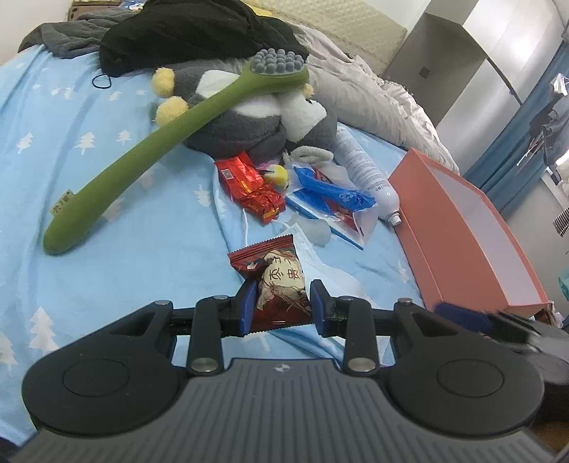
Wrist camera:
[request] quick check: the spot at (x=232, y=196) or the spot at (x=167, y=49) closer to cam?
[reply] In this photo, of the spot at (x=232, y=196) and the spot at (x=167, y=49), the one closer to the camera is the spot at (x=232, y=196).
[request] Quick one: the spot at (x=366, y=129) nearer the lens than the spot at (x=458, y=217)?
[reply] no
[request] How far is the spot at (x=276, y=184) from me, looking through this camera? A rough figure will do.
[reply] The spot at (x=276, y=184) is at a depth of 36 centimeters.
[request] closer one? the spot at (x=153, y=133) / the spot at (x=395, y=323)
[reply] Of the spot at (x=153, y=133) and the spot at (x=395, y=323), the shallower in depth is the spot at (x=395, y=323).
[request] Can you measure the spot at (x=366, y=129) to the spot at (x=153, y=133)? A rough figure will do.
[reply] The segment joining the spot at (x=366, y=129) and the spot at (x=153, y=133) has a length of 61 centimeters.
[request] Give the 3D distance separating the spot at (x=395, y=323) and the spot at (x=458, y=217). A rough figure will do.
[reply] Measured in 3D, the distance from the spot at (x=395, y=323) to the spot at (x=458, y=217) is 32 centimeters.
